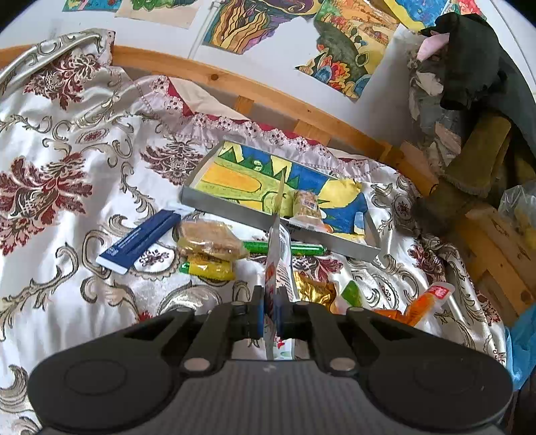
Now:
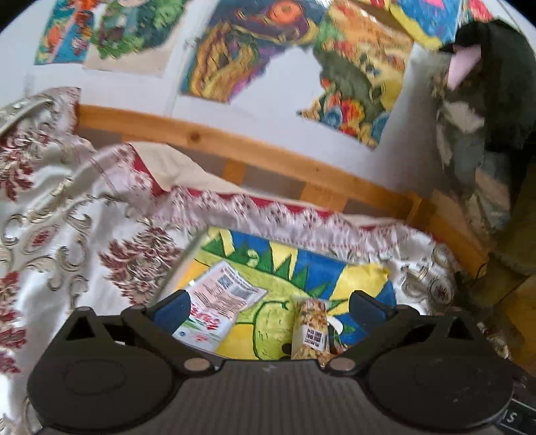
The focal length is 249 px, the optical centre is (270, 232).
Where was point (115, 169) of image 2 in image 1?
[152, 93]
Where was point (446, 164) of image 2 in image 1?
[414, 119]
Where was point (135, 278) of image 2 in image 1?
[170, 169]
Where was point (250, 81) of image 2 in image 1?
[261, 39]
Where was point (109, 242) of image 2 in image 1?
[145, 146]
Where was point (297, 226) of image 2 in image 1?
[291, 148]
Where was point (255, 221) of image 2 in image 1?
[259, 141]
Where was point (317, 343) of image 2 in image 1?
[312, 207]
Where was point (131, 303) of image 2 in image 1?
[170, 182]
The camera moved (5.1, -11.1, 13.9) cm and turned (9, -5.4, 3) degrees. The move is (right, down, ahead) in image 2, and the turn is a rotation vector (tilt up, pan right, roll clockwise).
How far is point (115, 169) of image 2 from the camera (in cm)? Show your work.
Match in image 1: (152, 93)
Lens distortion: too large to triangulate
Depth ≈ 38.6 cm
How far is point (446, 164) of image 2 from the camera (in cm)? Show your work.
Match in image 1: (414, 119)
Lens distortion: too large to triangulate
Depth ≈ 52.1 cm
